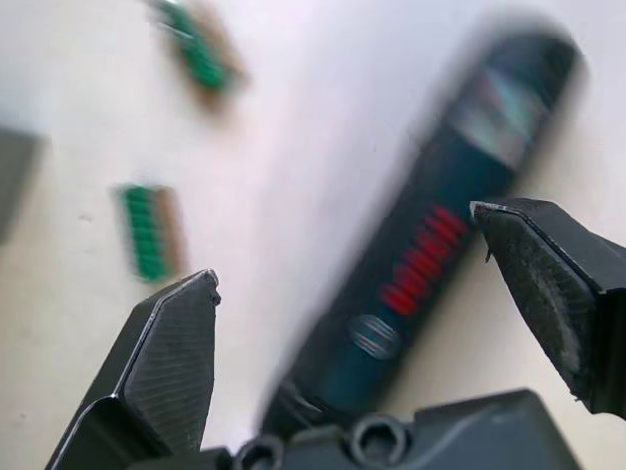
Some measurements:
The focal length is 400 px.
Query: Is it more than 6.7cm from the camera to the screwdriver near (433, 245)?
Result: yes
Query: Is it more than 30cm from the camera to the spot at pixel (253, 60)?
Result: no
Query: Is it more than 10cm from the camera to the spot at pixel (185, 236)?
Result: yes
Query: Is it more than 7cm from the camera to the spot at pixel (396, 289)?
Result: yes
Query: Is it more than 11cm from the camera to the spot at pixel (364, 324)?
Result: yes
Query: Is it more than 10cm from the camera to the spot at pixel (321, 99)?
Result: yes
